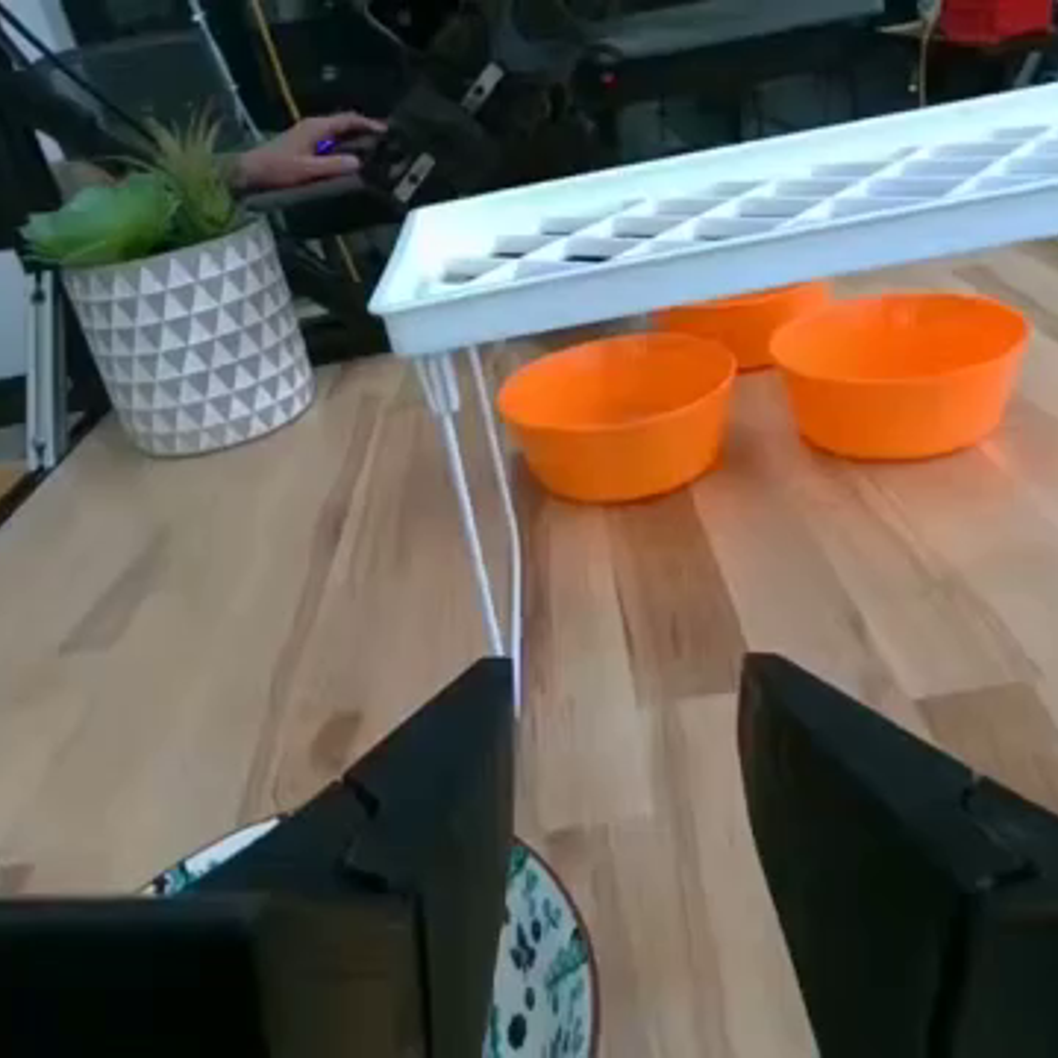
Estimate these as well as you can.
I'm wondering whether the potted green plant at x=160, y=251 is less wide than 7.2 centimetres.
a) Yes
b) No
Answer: b
